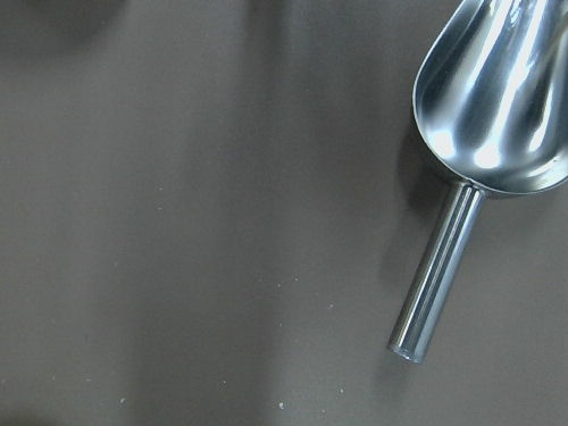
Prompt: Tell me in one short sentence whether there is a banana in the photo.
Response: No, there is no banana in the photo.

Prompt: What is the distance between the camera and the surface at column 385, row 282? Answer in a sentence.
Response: From where the picture was taken, the surface at column 385, row 282 is about 320 millimetres away.

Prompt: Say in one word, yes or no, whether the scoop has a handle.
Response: Yes

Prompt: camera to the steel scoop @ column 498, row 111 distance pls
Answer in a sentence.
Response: Along the camera's viewing axis, the steel scoop @ column 498, row 111 is 294 millimetres out.

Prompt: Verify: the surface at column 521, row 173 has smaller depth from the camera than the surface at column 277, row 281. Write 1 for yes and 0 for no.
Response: 1

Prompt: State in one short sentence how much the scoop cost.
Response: I can't tell the scoop's price from the photo.

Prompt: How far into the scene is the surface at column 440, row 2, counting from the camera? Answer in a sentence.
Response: The estimated depth of the surface at column 440, row 2 from the camera is 323 millimetres.

